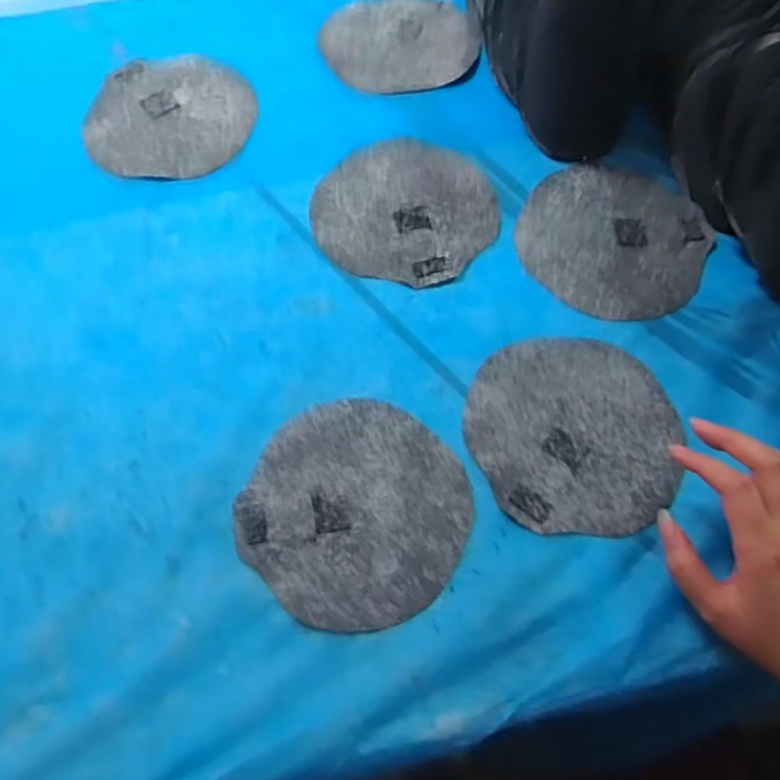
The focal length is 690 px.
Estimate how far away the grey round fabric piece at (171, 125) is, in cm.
59.9
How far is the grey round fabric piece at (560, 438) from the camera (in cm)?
47.2
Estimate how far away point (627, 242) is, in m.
0.543
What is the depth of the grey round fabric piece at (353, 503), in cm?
44.5
